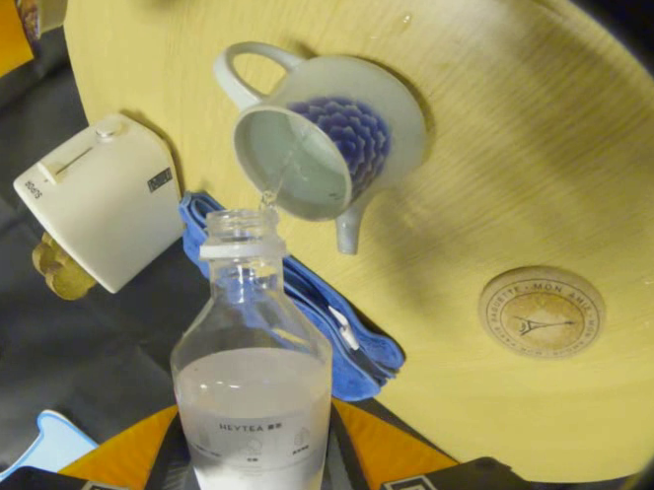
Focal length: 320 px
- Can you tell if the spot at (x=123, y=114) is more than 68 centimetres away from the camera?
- no
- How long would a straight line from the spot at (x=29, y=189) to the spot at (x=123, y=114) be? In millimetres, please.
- Roughly 152 millimetres.
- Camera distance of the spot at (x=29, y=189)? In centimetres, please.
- Its depth is about 19.5 centimetres.
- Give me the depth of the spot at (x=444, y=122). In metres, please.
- Roughly 0.132 metres from the viewpoint.
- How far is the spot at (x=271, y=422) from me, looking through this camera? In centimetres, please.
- The camera is 8.4 centimetres from the spot at (x=271, y=422).
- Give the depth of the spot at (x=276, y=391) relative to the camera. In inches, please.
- Its depth is about 3.4 inches.
